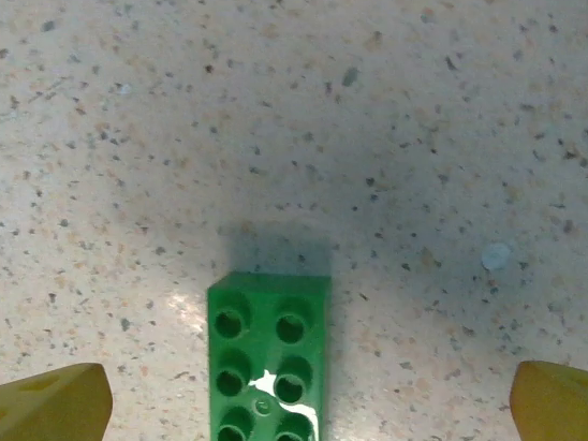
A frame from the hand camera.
<question>Which is closest to the camera between the surface at 103,192 and the surface at 572,302?</question>
<answer>The surface at 572,302</answer>
<question>From this vantage point, how far off is the tabletop at pixel 387,128?</question>
<answer>116mm</answer>
<question>Quick one: depth of the green lego at pixel 269,375?</question>
<answer>109mm</answer>
<question>Give me the range from the camera to the surface at 412,109.</question>
<answer>114mm</answer>
<question>Judging by depth only, is the surface at 121,359 nearer to the viewer than the surface at 499,231?</question>
<answer>No</answer>
<question>Checking: how far is the surface at 210,254 from my camera right now?</question>
<answer>130mm</answer>
<question>Checking: how far is the surface at 559,349 from my camera right now?</question>
<answer>113mm</answer>
